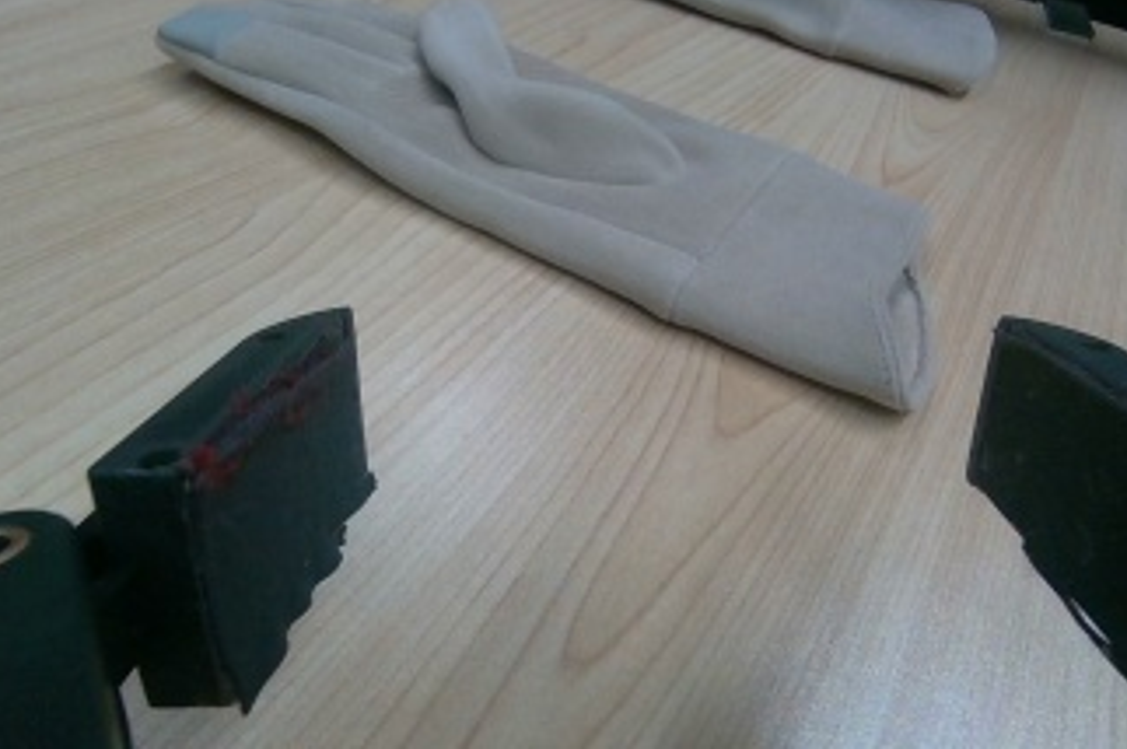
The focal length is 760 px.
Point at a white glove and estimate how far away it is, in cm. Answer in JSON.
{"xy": [663, 204], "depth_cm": 21.0}
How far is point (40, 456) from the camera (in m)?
0.138
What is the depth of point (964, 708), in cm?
12.5
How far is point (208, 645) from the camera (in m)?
0.066
